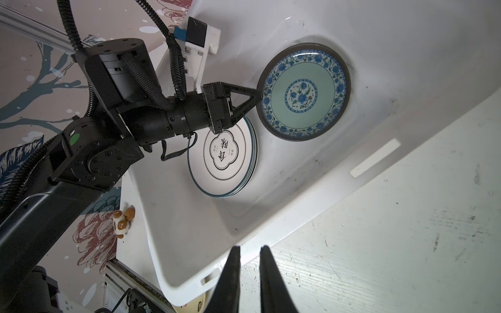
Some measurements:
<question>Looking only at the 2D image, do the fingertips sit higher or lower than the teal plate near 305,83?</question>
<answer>lower</answer>
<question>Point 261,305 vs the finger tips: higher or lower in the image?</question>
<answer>lower</answer>
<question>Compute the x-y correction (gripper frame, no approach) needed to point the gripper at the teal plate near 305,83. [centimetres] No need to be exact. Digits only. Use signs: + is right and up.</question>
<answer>10, 5</answer>
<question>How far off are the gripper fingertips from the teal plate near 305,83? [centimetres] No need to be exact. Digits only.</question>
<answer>28</answer>
